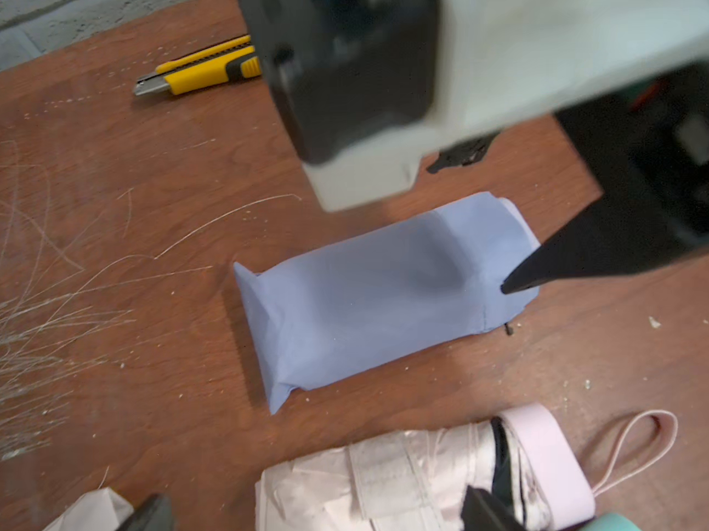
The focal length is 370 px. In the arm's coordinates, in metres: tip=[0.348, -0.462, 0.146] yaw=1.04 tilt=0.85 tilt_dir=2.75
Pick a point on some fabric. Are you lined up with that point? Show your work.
Fabric: pixel (390, 292)
Where the gripper would land if lowered vertically: (352, 476)
Offset right in the image ≈ 0.025 m
Offset up in the image ≈ 0.088 m
Image right, in the arm's axes = (cos(yaw), sin(yaw)) = (cos(1.04), sin(1.04)) = (0.506, 0.862)
Image up, in the arm's axes = (-sin(yaw), cos(yaw)) = (-0.862, 0.506)
Move = offset right · image right + offset up · image up = 0.025 · (0.506, 0.862) + 0.088 · (-0.862, 0.506) = (-0.063, 0.066) m
Goal = tip + move = (0.348, -0.462) + (-0.063, 0.066) = (0.285, -0.396) m
Length of the move = √((-0.063)² + 0.066²) = 0.091 m
Lined up (within 0.02 m)? 0.091 ≥ 0.02, so no
